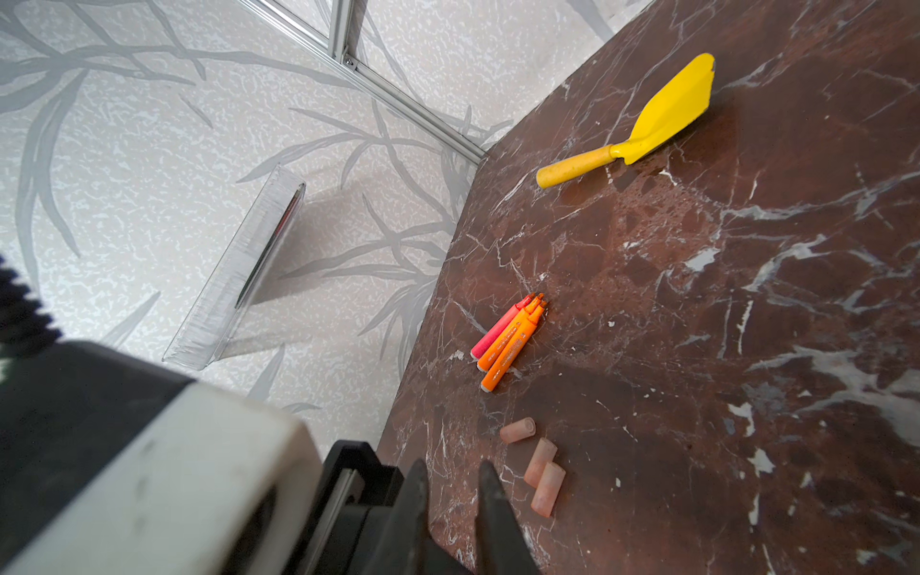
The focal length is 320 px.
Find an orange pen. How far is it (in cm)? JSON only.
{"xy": [528, 326], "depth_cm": 36.1}
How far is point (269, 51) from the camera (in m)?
0.687
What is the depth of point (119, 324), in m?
0.564
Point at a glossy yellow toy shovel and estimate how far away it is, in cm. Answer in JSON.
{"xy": [675, 106], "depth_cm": 29.1}
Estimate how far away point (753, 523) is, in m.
0.160
